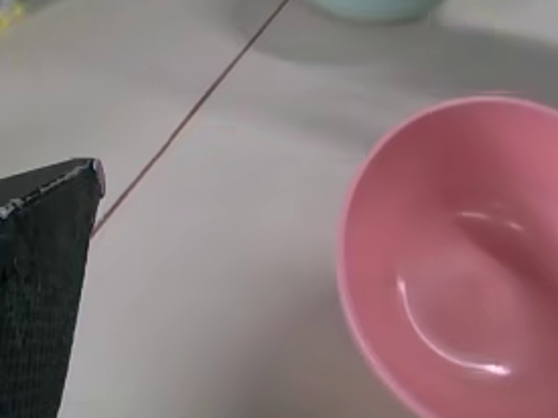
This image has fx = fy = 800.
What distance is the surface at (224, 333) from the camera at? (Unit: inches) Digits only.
12.3

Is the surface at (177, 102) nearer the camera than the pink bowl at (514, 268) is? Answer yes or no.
no

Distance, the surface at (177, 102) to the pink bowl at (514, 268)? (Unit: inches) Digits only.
7.5

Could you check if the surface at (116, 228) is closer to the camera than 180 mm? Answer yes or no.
no

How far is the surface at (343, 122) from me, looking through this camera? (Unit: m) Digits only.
0.399

